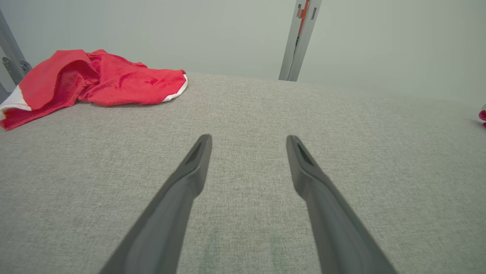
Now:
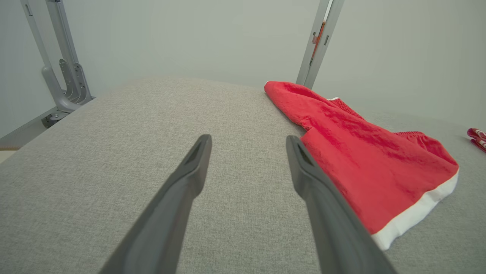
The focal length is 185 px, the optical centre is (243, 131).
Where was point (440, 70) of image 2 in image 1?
[437, 43]
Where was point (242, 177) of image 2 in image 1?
[208, 226]
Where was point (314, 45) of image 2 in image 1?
[300, 19]
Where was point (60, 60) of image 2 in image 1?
[4, 58]
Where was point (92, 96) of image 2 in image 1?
hidden
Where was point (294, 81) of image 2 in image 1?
[279, 66]
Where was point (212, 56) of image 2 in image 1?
[182, 40]
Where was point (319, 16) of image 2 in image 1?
out of view
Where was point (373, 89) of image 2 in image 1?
[366, 67]
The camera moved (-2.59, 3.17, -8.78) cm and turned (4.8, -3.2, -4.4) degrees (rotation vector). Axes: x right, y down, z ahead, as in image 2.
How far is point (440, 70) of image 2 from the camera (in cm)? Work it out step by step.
Match in image 1: (437, 43)
Lens distortion: too large to triangulate
Depth ≈ 72.2 cm
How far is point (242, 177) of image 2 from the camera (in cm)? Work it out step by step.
Match in image 1: (208, 226)
Lens distortion: small
With the camera's turn undone = (208, 226) rotated by (-4.8, 3.2, 4.4) degrees = (209, 243)
Shift in y = 243 - 177 = 66 px
Pixels from centre = 243 - 131 = 112 px
Depth = (focal length × move down - pixels from centre × move ahead) / shift = (185 × 3.17 - 112 × (-8.78)) / 66 = (586.45 - (-983.36)) / 66 = 1569.81 / 66 = 23.8 cm
